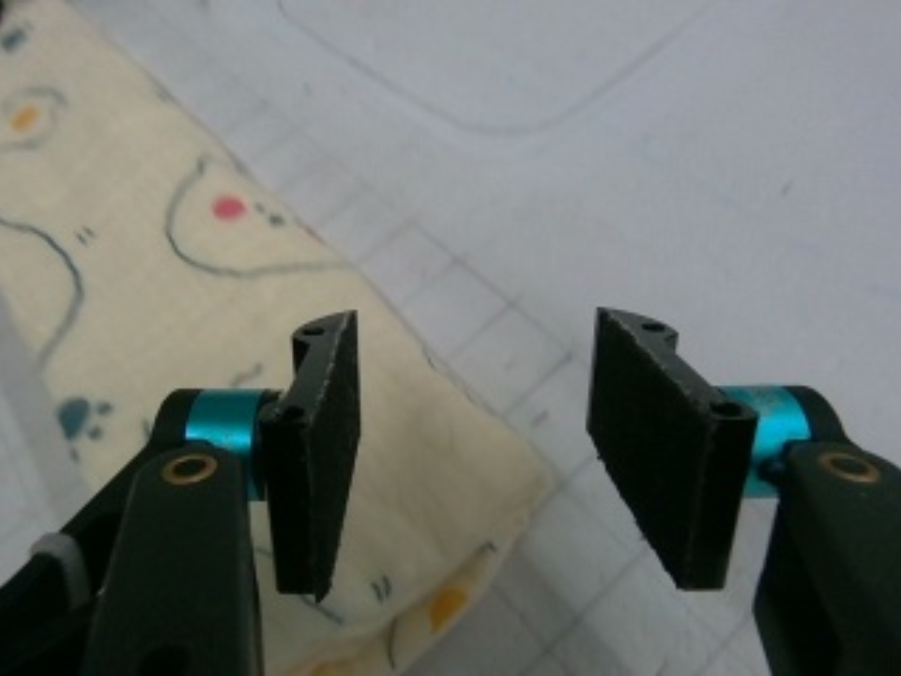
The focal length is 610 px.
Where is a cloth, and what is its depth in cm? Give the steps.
Position in the image: (161, 274)
Edge pixels: (59, 407), (272, 198)
Size in the image = √((272 − 59)² + (407 − 198)²) = 298 px
Real size ≈ 7.5 cm
Distance = focal length × real size ÷ size in the image = 610 × 7.5 ÷ 298 = 15.4 cm
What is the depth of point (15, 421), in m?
0.159
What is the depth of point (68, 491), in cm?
14.3
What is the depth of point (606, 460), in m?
0.097
